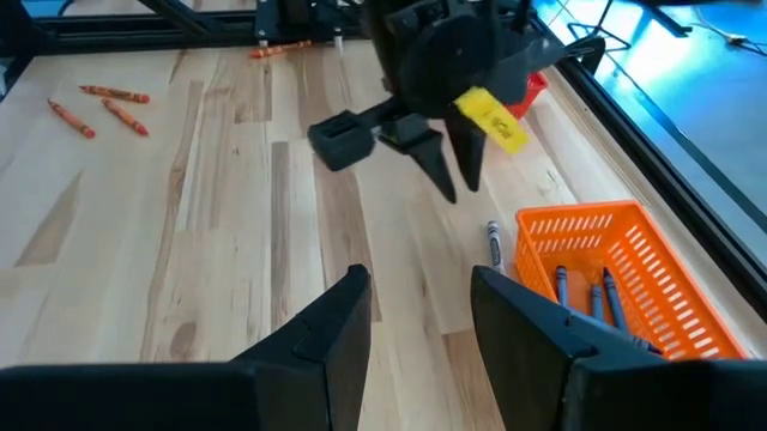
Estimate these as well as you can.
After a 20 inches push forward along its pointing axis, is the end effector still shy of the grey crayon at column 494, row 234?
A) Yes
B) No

B

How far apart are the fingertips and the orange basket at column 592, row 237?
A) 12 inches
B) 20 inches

A

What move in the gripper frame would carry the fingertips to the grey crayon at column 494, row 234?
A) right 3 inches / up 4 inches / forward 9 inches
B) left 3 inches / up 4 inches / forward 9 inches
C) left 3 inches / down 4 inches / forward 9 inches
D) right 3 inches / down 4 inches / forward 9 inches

D

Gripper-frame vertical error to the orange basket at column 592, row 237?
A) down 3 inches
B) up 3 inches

A

